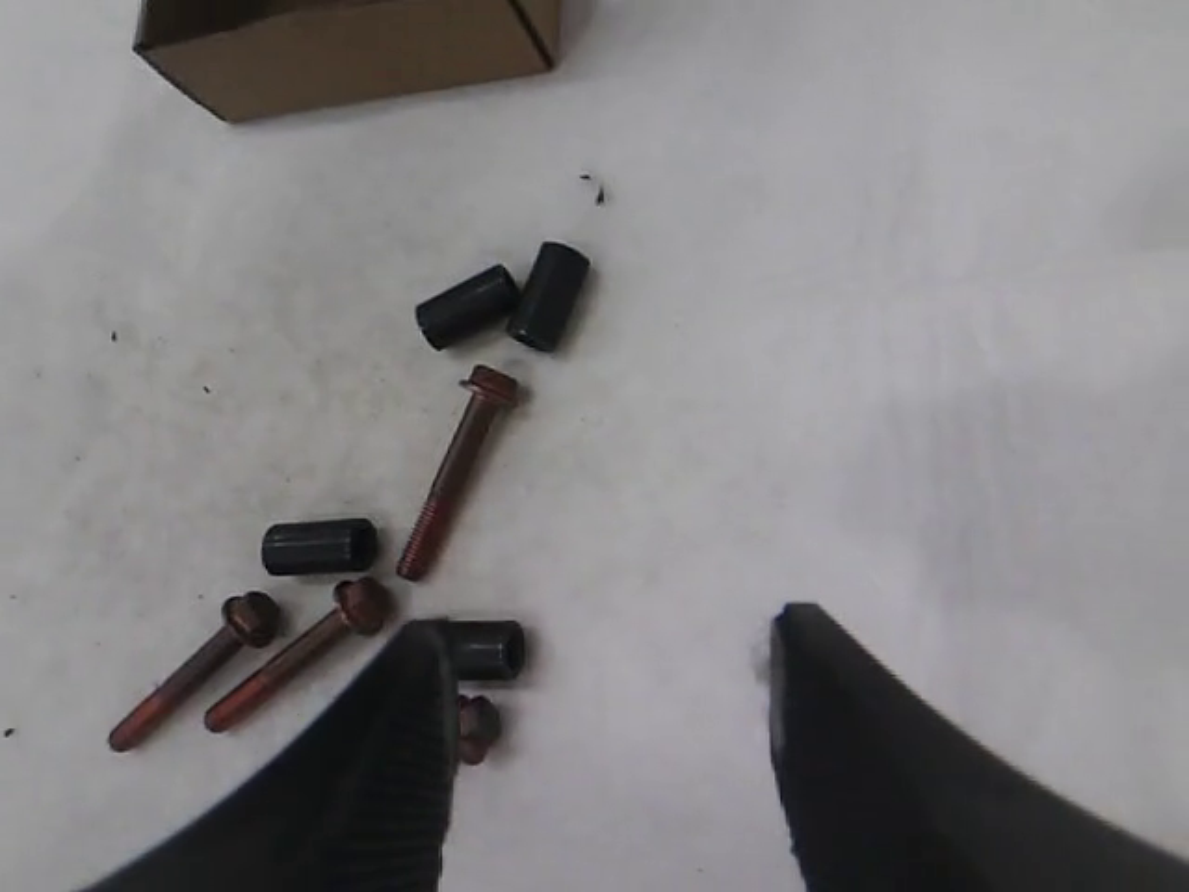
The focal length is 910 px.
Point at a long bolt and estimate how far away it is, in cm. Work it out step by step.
Position in the image: (454, 469)
Opposite edges: (395, 568), (500, 373)
Apparent span = √((500 - 395)² + (568 - 373)²) = 221 px
Real span ≈ 7.3 cm
Depth = focal length × real span / apparent span = 910 × 7.3 / 221 = 30.1 cm
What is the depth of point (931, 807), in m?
0.07
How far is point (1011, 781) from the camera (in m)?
0.08
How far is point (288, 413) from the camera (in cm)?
32.4
